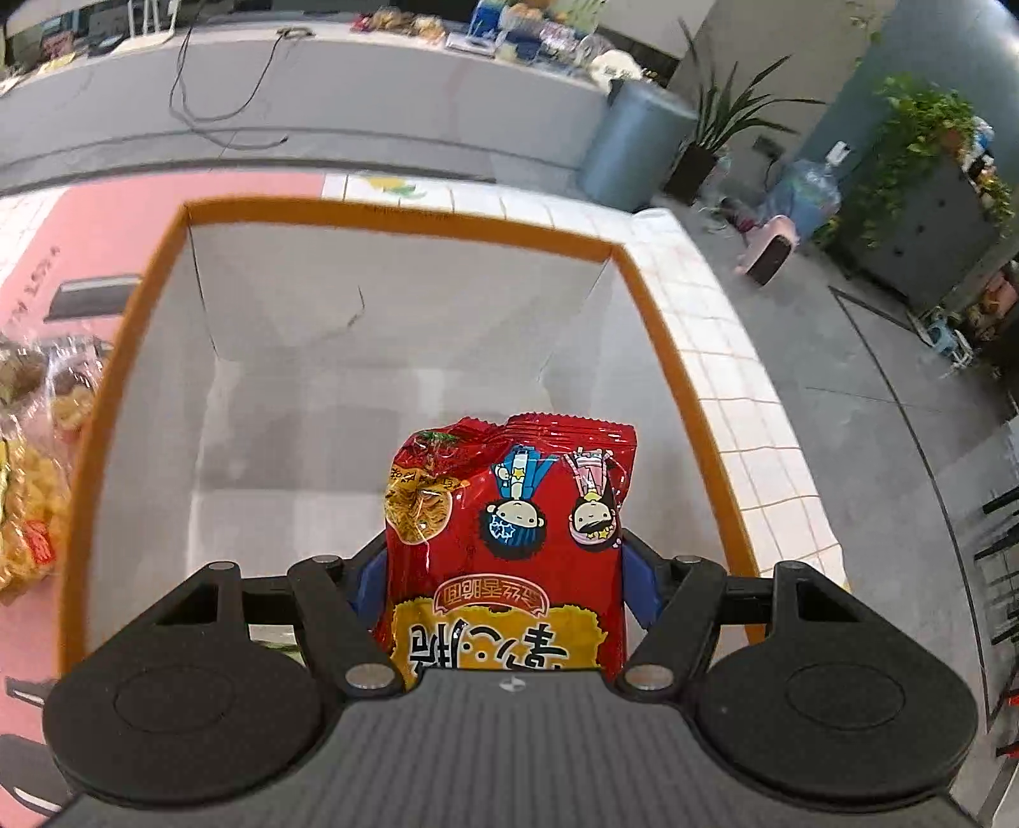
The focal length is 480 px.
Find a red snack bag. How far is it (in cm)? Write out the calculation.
Pixel: (504, 527)
Opposite edges: (387, 545), (620, 557)
Apparent size = sqrt((620 - 387)^2 + (557 - 545)^2) = 233 px
Actual size: about 6.0 cm
Depth = focal length * actual size / apparent size = 480 * 6.0 / 233 = 12.4 cm
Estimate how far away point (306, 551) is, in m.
0.20
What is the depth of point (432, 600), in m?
0.11
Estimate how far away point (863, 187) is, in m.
1.61
